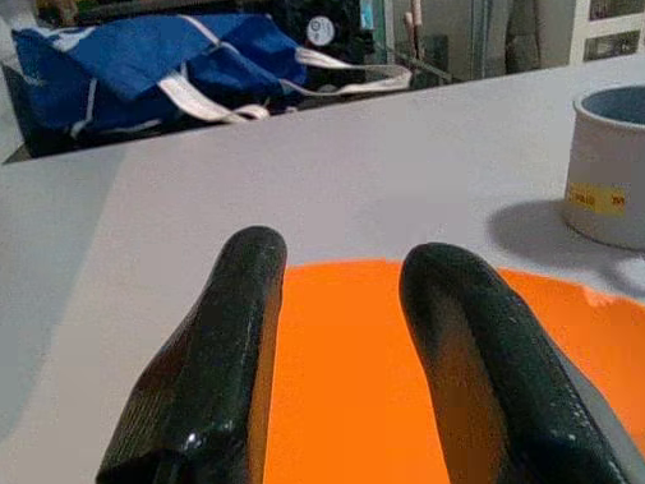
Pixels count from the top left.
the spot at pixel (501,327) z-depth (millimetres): 71
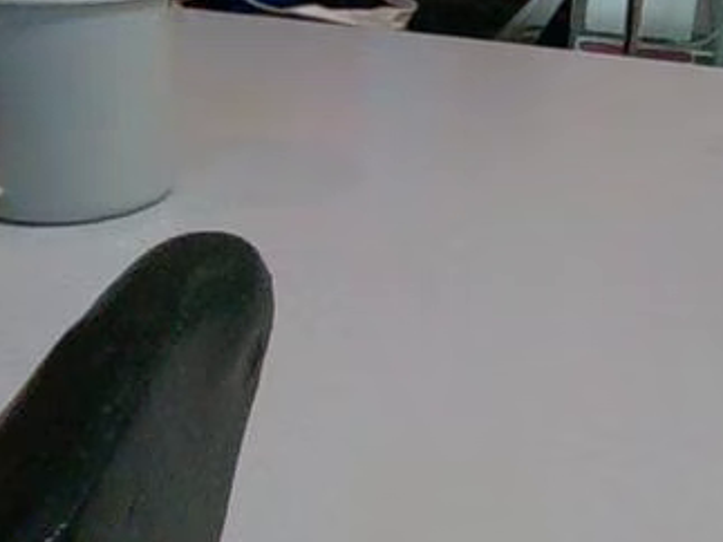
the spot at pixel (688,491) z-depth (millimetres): 196
